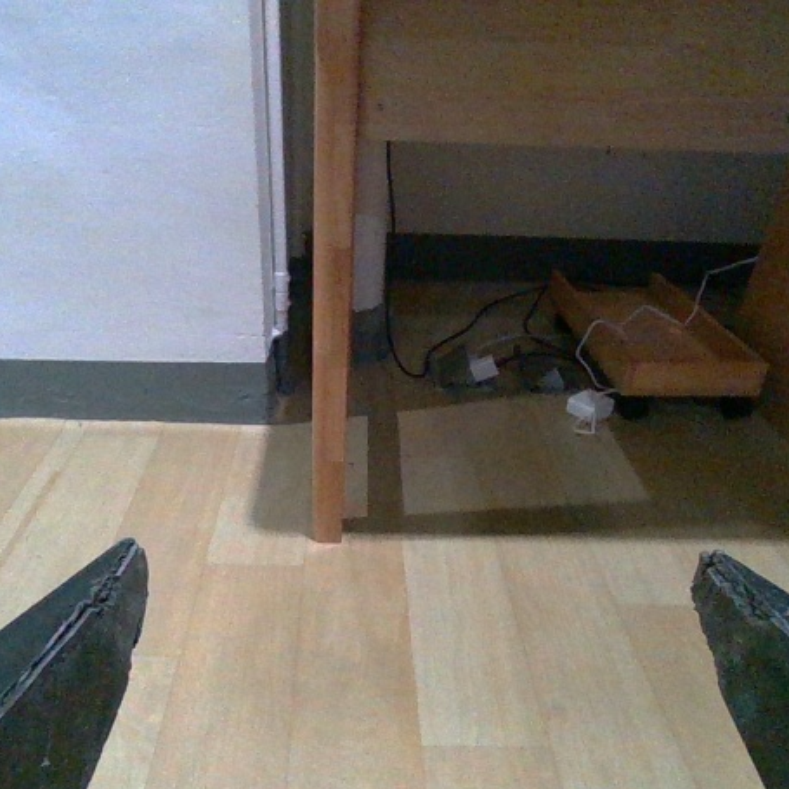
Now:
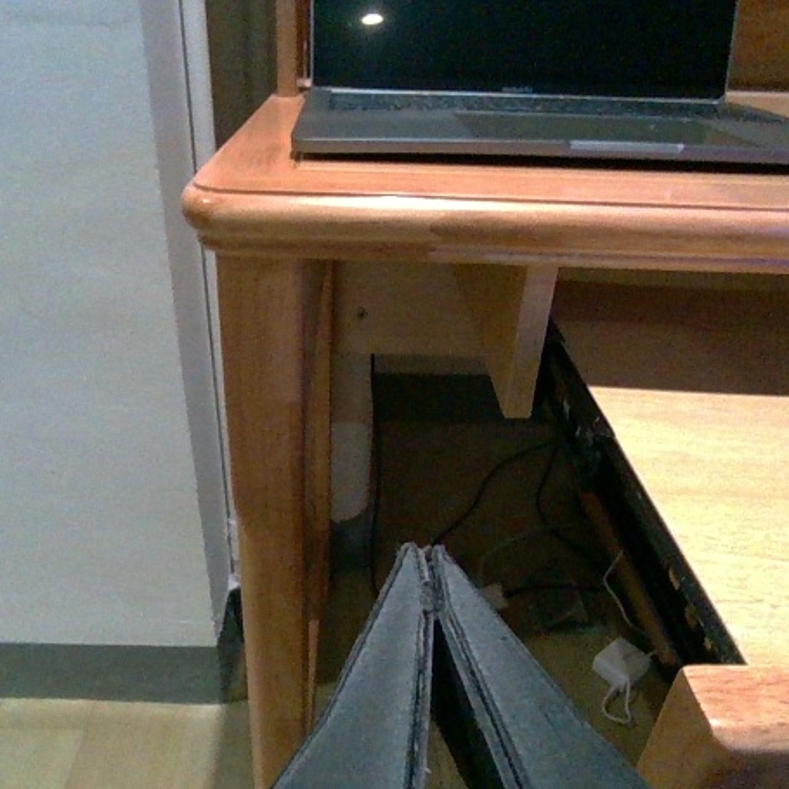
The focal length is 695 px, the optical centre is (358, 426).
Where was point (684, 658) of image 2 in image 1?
moved
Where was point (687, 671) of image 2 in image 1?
moved
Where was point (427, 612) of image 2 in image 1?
on the gripper
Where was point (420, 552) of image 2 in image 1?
on the gripper
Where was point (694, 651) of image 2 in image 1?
moved
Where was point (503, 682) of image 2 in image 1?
on the gripper
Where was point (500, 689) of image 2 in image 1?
on the gripper
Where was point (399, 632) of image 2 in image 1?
on the gripper
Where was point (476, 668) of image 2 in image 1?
on the gripper
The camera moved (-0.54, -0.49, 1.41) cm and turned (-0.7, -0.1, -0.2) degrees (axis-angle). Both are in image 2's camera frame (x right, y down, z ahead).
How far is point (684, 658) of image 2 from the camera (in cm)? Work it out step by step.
Match in image 1: it moved, so can't triangulate
Depth by eye ≈ 20.1 cm
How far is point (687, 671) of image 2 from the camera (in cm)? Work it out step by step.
Match in image 1: it moved, so can't triangulate
Depth by eye ≈ 14.8 cm
